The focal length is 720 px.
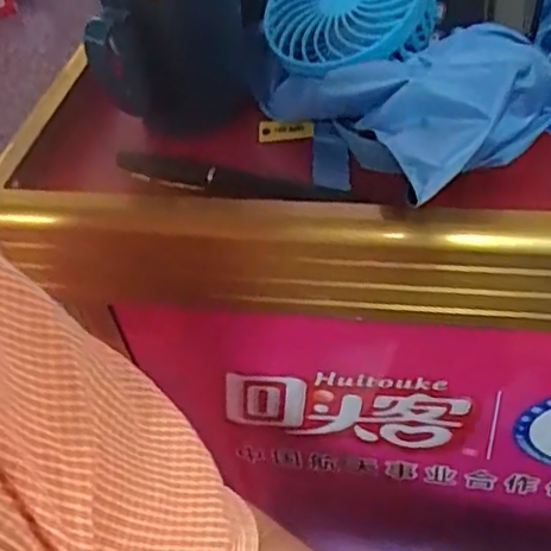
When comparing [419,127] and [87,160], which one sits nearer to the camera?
[419,127]

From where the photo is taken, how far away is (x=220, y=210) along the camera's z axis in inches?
14.15

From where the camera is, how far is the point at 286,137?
0.42m

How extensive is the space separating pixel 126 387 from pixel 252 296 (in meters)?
0.09

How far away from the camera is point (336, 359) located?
16.98 inches

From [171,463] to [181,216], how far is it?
4.75 inches

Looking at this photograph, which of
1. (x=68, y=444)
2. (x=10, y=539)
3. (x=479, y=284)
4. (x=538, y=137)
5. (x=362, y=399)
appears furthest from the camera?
(x=362, y=399)

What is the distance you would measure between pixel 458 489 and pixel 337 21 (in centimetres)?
33.9

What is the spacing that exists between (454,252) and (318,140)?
0.12 metres

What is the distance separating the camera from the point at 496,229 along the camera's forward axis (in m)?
0.33

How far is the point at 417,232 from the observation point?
0.34m

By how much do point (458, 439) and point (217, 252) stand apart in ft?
0.74

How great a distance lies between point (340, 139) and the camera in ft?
1.33

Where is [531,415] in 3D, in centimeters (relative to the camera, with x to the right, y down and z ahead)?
(15.9, 8.7, 44.2)

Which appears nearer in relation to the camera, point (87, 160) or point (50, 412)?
point (50, 412)

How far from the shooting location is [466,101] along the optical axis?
1.070 feet

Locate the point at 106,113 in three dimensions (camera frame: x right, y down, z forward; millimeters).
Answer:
(-94, -90, 404)

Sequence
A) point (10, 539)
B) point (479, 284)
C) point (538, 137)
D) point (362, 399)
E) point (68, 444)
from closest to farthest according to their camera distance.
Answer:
point (10, 539), point (68, 444), point (479, 284), point (538, 137), point (362, 399)

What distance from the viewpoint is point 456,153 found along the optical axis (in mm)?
321

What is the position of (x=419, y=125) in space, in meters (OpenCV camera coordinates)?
(0.070, -0.073, 0.343)

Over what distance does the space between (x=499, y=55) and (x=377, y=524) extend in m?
0.41

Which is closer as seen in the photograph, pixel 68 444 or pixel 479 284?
pixel 68 444

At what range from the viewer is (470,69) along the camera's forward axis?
349 mm
